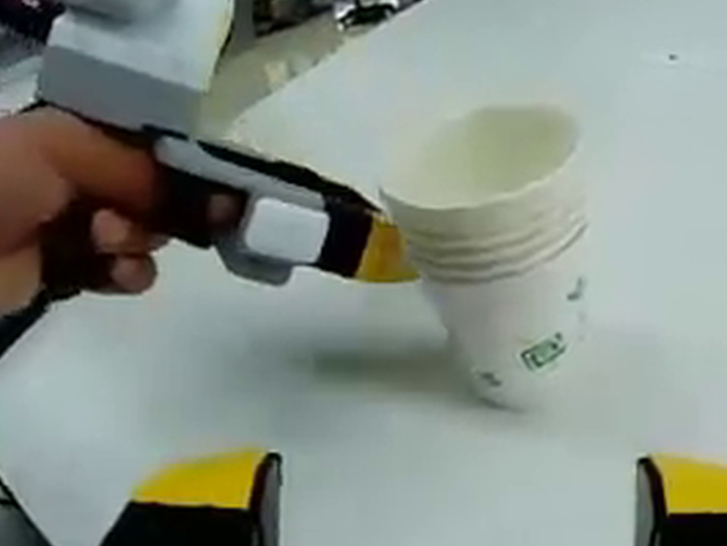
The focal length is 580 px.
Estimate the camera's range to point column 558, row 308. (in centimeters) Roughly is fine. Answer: 21 cm
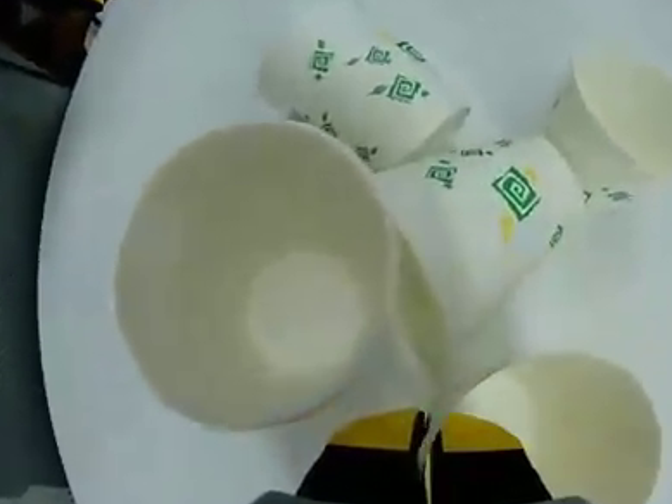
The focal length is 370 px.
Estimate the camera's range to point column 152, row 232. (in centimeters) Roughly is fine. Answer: 10 cm
